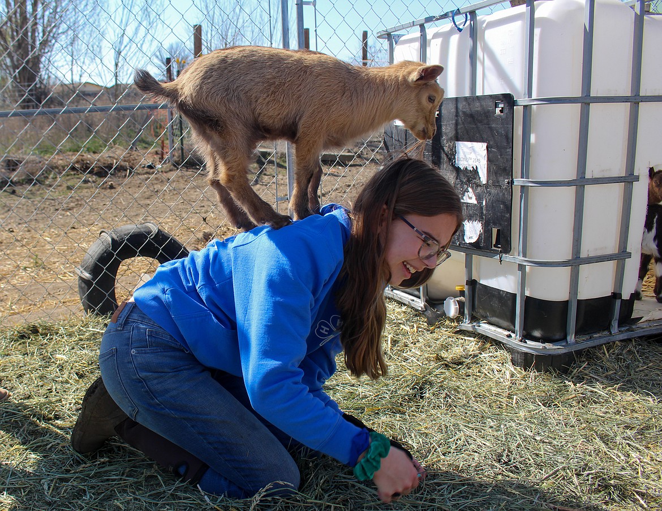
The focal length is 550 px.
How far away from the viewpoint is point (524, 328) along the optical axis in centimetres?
302

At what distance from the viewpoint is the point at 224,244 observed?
2023 mm

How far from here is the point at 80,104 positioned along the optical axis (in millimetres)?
10289

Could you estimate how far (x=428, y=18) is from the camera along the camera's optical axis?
10.6 feet

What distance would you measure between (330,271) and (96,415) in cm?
117

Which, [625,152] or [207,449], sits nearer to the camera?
[207,449]

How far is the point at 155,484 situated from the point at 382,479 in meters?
0.97

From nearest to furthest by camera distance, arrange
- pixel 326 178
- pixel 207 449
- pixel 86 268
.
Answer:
1. pixel 207 449
2. pixel 86 268
3. pixel 326 178

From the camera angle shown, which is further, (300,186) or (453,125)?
(453,125)

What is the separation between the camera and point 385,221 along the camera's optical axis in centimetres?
181

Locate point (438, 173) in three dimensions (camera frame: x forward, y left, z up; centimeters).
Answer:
(188, -37, 28)

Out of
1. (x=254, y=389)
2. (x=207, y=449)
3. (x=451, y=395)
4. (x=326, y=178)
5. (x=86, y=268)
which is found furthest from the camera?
(x=326, y=178)

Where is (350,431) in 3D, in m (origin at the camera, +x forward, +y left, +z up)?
(1.69, -0.06, -0.54)

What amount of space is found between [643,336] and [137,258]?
14.8ft

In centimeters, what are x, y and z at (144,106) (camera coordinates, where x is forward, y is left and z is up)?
(316, 107, 86)

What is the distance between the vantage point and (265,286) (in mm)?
1645

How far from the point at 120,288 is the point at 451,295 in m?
2.78

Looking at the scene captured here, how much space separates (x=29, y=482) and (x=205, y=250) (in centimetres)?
116

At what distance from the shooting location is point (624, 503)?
2.02m

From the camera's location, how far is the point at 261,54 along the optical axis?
2.24 meters

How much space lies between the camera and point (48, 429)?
8.27 ft

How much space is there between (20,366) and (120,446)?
116cm

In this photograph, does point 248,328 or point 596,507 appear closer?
point 248,328
